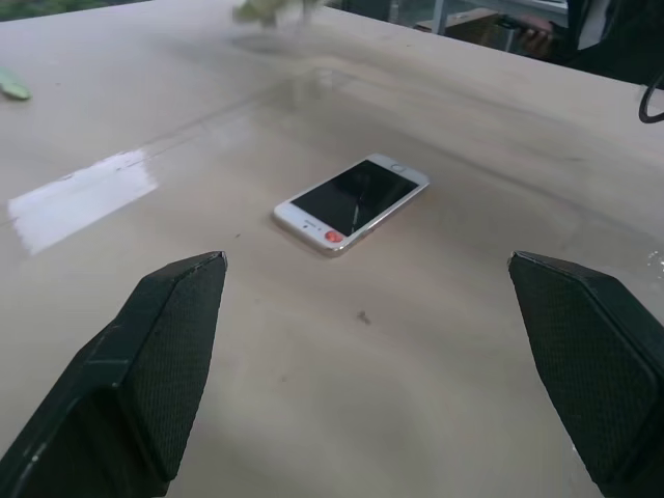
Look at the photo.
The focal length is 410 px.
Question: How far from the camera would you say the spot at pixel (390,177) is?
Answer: The camera is separated from the spot at pixel (390,177) by 32 cm.

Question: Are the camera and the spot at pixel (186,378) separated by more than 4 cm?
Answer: yep

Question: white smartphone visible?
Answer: yep

